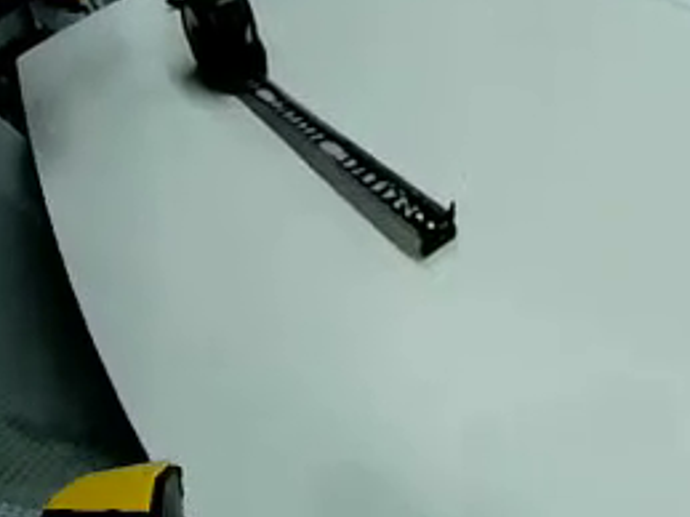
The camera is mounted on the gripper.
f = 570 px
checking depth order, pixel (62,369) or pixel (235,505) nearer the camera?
pixel (235,505)
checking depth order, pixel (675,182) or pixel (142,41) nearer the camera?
pixel (675,182)
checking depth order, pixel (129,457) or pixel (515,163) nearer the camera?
pixel (129,457)
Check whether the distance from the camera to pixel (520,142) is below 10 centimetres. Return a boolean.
false
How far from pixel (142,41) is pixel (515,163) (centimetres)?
41.7
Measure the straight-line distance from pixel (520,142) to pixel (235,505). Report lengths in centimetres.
25.9
